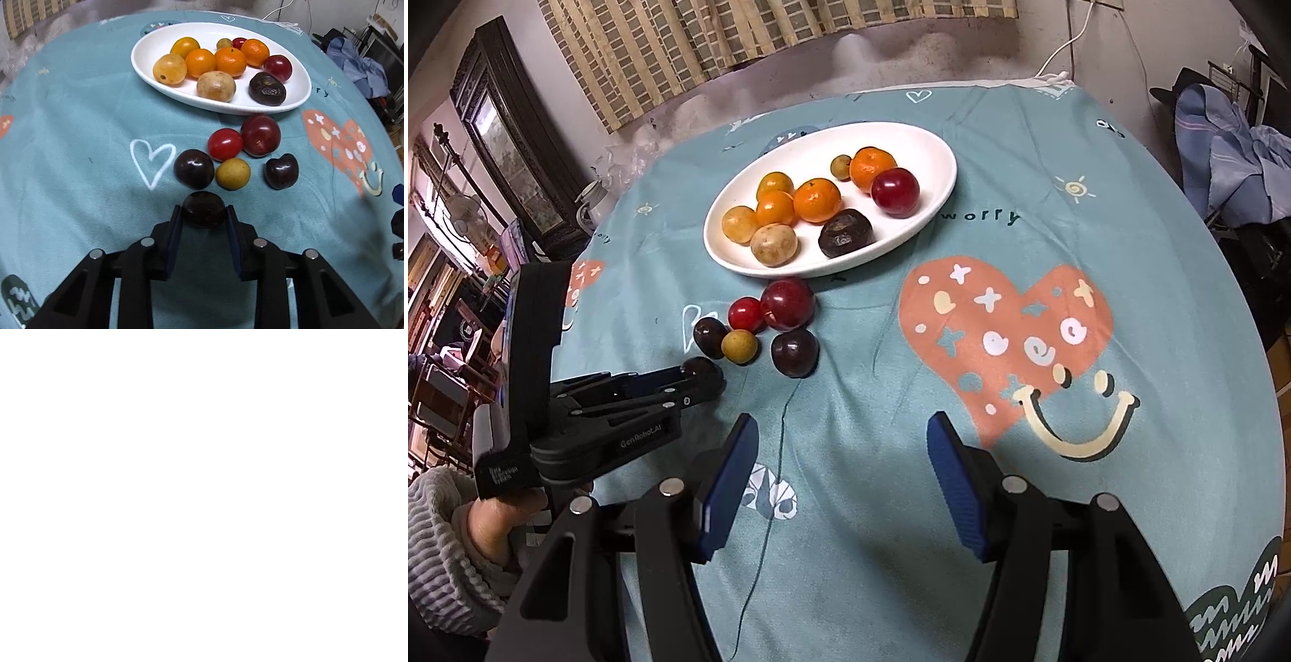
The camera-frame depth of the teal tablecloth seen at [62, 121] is 15 cm.
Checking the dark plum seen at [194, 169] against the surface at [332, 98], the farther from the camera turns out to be the surface at [332, 98].
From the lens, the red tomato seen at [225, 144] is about 14 cm away.
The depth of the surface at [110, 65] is 21 cm.
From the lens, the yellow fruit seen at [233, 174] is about 13 cm away.
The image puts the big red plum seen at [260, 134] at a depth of 14 cm.
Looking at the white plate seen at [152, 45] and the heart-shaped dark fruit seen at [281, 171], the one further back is the white plate.
